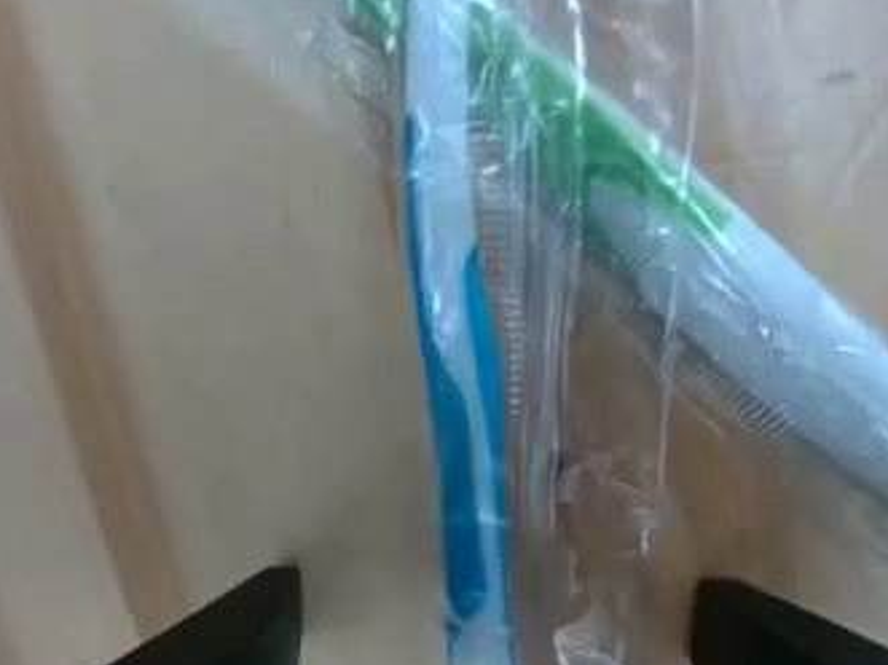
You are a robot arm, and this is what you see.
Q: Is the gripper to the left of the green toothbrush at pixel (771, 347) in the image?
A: Yep.
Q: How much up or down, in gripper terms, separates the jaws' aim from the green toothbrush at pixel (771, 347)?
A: Up: 0.034 m.
